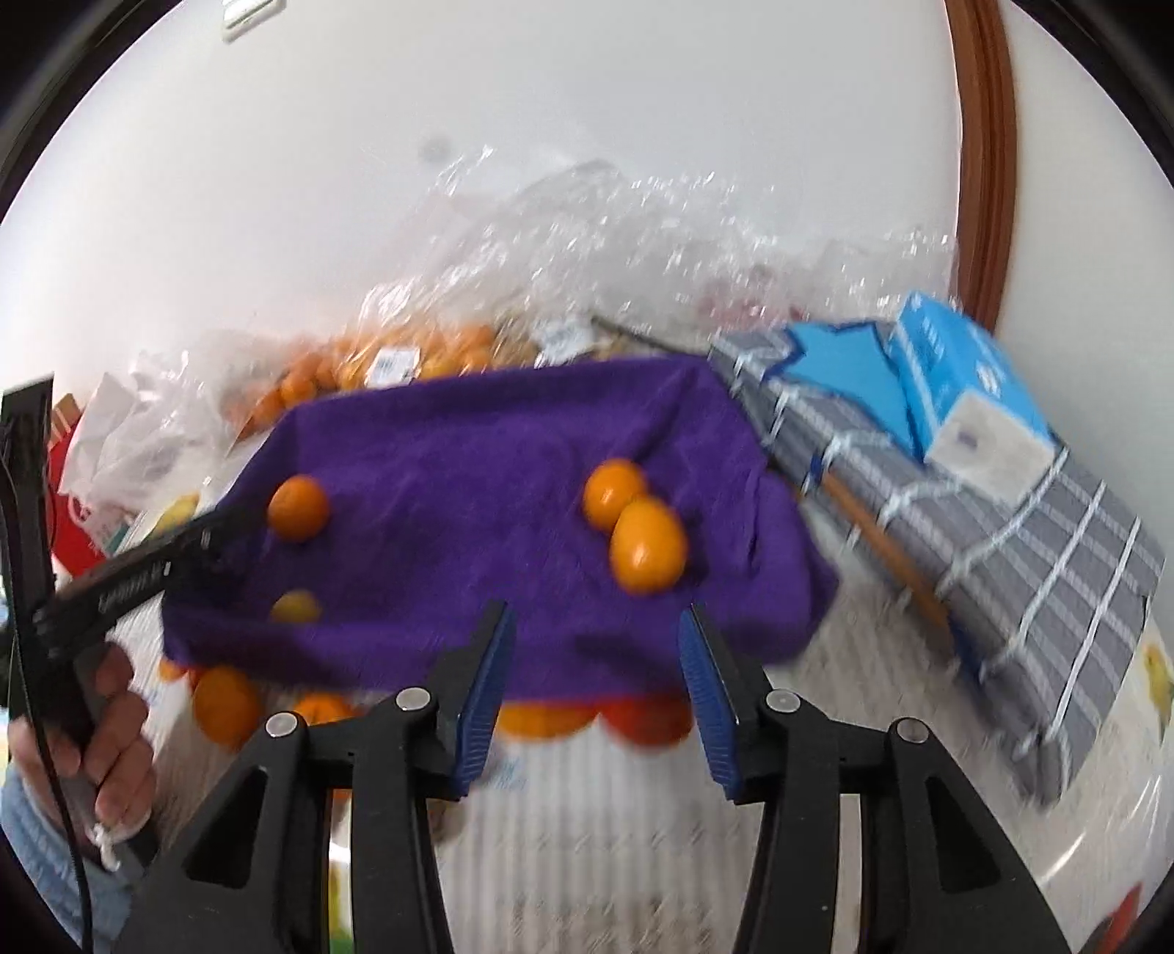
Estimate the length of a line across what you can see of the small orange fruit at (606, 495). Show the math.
Physical span ≈ 3.5 cm
Edges: (586, 518), (635, 465)
Span in the image = √((635 - 586)² + (518 - 465)²) = 72 px
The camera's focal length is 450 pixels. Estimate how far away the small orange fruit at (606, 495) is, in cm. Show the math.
Distance from the camera = focal length · physical span / span in the image = 450 · 3.5 / 72 = 21.9 cm
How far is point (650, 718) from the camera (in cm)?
16.2
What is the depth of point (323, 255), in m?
0.37
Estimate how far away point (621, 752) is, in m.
0.15
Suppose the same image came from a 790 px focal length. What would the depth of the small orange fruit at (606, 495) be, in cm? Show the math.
Distance from the camera = focal length · physical span / span in the image = 790 · 3.5 / 72 = 38.4 cm
